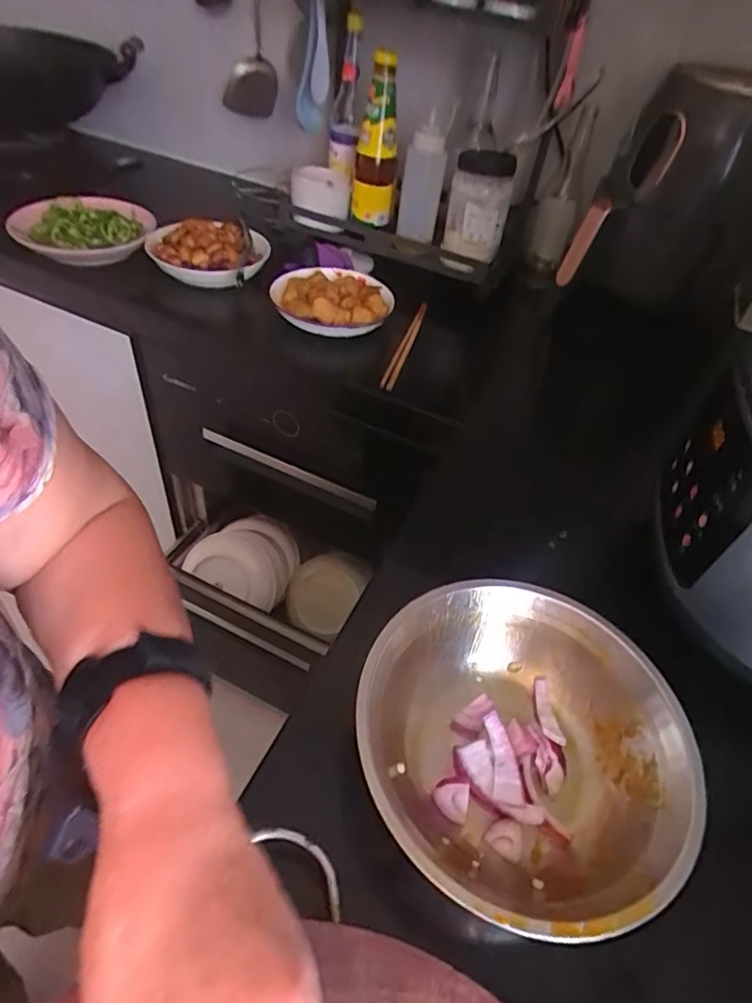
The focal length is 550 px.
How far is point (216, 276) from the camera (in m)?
0.884
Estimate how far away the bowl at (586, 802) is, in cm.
35.9
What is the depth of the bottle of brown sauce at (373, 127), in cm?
87.1
